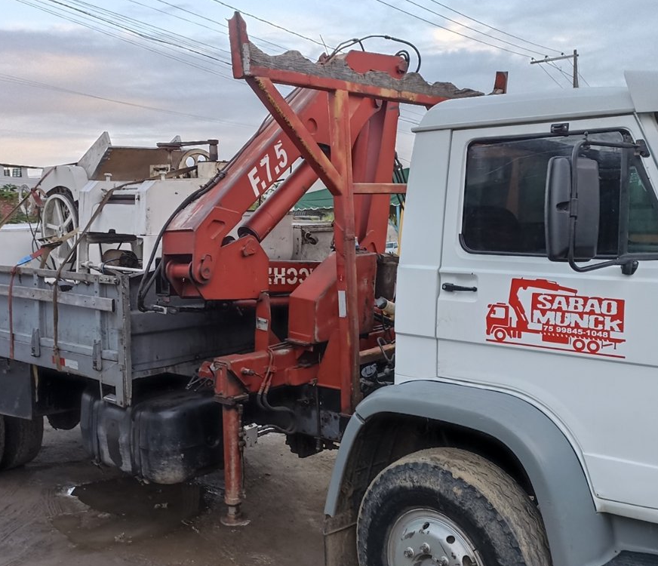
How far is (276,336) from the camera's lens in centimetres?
410

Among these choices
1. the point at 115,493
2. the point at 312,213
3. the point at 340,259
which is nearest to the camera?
the point at 340,259

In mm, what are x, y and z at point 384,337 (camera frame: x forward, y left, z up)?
(3956, -303, -298)

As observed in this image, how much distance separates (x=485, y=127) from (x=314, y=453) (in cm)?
241

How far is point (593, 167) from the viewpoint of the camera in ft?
7.72

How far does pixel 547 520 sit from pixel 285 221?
11.0 ft

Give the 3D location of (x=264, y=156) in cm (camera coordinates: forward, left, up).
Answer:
(405, 35, 69)

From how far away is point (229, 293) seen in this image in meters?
3.96

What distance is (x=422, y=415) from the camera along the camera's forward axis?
9.44 ft

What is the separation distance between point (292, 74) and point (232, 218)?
919 mm

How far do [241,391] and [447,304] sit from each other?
1444mm

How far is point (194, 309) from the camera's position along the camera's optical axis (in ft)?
14.5

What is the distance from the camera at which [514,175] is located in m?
2.82

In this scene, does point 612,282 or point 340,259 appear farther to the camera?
point 340,259

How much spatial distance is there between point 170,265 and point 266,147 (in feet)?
2.71

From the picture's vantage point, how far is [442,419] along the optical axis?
2806mm

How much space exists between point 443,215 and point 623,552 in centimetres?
147

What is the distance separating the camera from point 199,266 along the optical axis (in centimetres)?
383

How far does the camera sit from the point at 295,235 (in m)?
5.64

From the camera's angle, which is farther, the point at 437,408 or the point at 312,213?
the point at 312,213

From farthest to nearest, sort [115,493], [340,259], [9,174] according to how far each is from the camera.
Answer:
[9,174]
[115,493]
[340,259]

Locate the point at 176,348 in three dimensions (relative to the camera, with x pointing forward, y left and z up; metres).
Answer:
(4.34, 0.90, -0.39)

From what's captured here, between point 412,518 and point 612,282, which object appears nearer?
point 612,282
